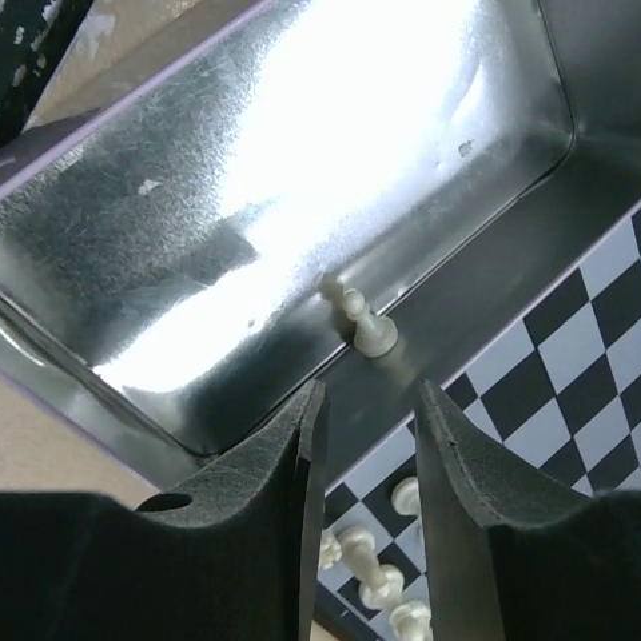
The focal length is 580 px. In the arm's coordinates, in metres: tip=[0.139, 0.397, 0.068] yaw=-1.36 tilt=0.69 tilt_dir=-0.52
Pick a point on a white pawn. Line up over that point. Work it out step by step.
White pawn: at (375, 330)
Going straight down, the gripper lands at: (290, 316)
Offset right in the picture ≈ 0.026 m
Offset up in the picture ≈ -0.006 m
Picture right, in the arm's axes = (cos(yaw), sin(yaw)) = (cos(-1.36), sin(-1.36)) = (0.209, -0.978)
Picture up, in the arm's axes = (-sin(yaw), cos(yaw)) = (0.978, 0.209)
Move = offset right × picture right + offset up × picture up = 0.026 × (0.209, -0.978) + (-0.006) × (0.978, 0.209) = (0.000, -0.027) m
Target = tip + move = (0.139, 0.397) + (0.000, -0.027) = (0.139, 0.370) m
Length of the move = √(0.000² + (-0.027)²) = 0.027 m
Lined up before moving (within 0.02 m)? 0.027 ≥ 0.02, so no
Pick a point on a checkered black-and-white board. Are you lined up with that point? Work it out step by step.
Checkered black-and-white board: at (612, 386)
Going straight down, the gripper lands at: (290, 316)
Offset right in the picture ≈ 0.155 m
Offset up in the picture ≈ -0.062 m
Picture right, in the arm's axes = (cos(yaw), sin(yaw)) = (cos(-1.36), sin(-1.36)) = (0.209, -0.978)
Picture up, in the arm's axes = (-sin(yaw), cos(yaw)) = (0.978, 0.209)
Move = offset right × picture right + offset up × picture up = 0.155 × (0.209, -0.978) + (-0.062) × (0.978, 0.209) = (-0.028, -0.165) m
Target = tip + move = (0.139, 0.397) + (-0.028, -0.165) = (0.111, 0.232) m
Length of the move = √((-0.028)² + (-0.165)²) = 0.167 m
Lined up (within 0.02 m)? 0.167 ≥ 0.02, so no
